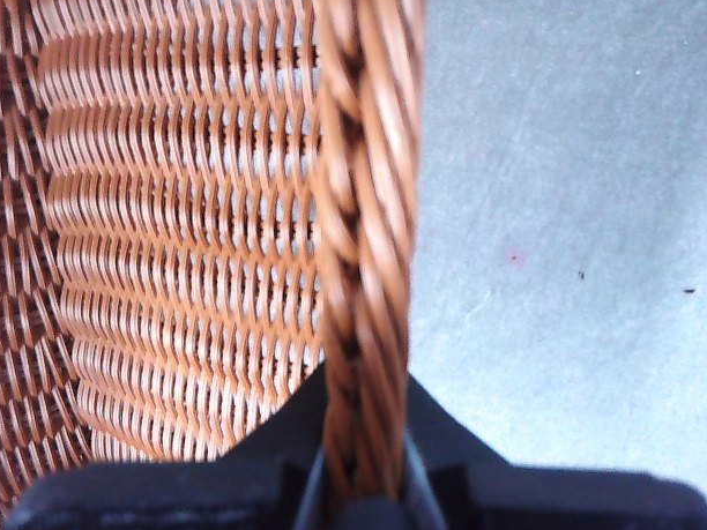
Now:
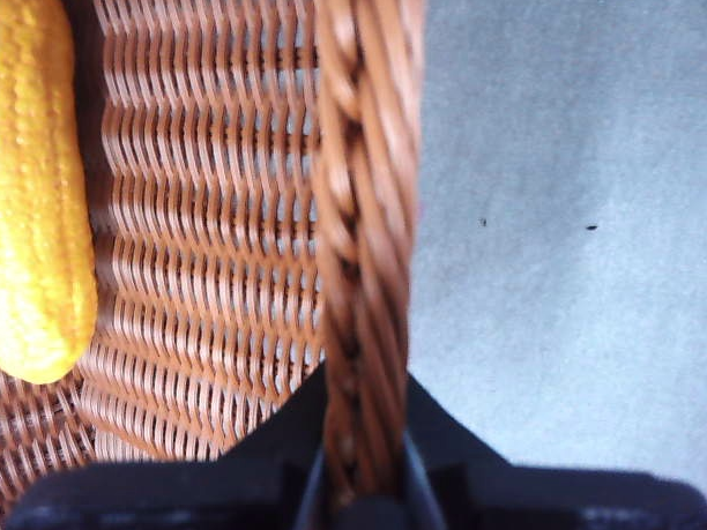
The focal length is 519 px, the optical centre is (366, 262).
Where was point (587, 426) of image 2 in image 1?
hidden
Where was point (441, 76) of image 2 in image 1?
[552, 141]
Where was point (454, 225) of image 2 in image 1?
[552, 275]
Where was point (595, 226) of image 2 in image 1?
[693, 290]
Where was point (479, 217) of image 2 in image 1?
[578, 270]
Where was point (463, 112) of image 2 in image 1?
[570, 174]
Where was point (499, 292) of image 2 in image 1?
[592, 344]
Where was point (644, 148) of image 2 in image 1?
out of view
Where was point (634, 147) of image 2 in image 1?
out of view
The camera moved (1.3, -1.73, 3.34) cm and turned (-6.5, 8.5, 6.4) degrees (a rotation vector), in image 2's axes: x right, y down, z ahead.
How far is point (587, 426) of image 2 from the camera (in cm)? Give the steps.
In image 1: hidden, so can't triangulate
Depth by eye ≈ 29.4 cm
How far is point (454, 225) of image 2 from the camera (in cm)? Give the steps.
In image 1: (552, 275)
Lens distortion: small
Corrected for the turn = (552, 275) rotated by (6.5, -8.5, -6.4) degrees = (467, 201)
Shift in y = 201 − 225 = -24 px
Pixels from centre = 201 − 262 = -61 px
Depth = (focal length × move down − pixels from centre × move ahead) ÷ shift = (519 × (-1.73) − (-61) × 3.34) ÷ (-24) = (-897.87 − (-203.74)) ÷ (-24) = -694.13 ÷ (-24) = 28.9 cm
